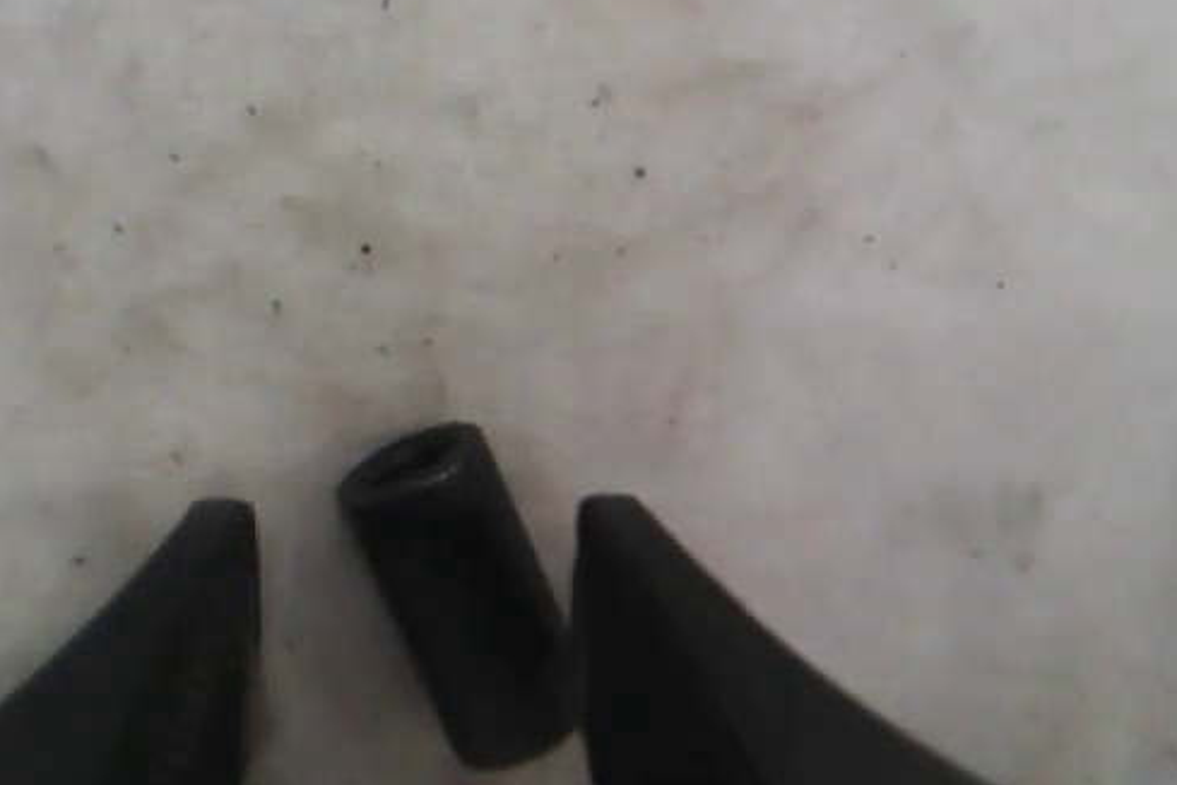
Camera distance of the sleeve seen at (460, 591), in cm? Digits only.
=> 12.6
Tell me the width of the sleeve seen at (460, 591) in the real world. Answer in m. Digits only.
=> 0.017
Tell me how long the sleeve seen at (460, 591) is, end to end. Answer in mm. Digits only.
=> 37
